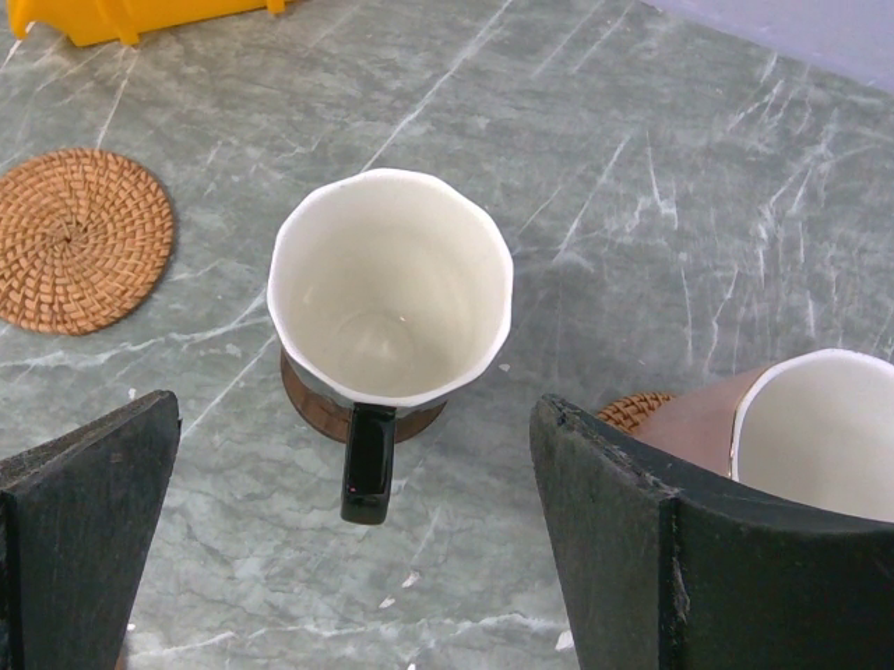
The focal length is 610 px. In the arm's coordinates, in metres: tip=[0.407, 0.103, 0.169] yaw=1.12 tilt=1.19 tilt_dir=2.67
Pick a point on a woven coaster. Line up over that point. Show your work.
Woven coaster: pixel (71, 219)
Where the gripper would land: (352, 440)
Error right in the picture ≈ -0.151 m
Error up in the picture ≈ 0.129 m
Picture right, in the arm's axes = (cos(yaw), sin(yaw)) = (cos(1.12), sin(1.12)) = (0.436, 0.900)
Picture up, in the arm's axes = (-sin(yaw), cos(yaw)) = (-0.900, 0.436)
Move = error right × picture right + error up × picture up = -0.151 × (0.436, 0.900) + 0.129 × (-0.900, 0.436) = (-0.182, -0.080) m
Target = tip + move = (0.407, 0.103) + (-0.182, -0.080) = (0.225, 0.023) m
Length of the move = √((-0.182)² + (-0.080)²) = 0.199 m
Already lined up (within 0.02 m)? 0.199 ≥ 0.02, so no
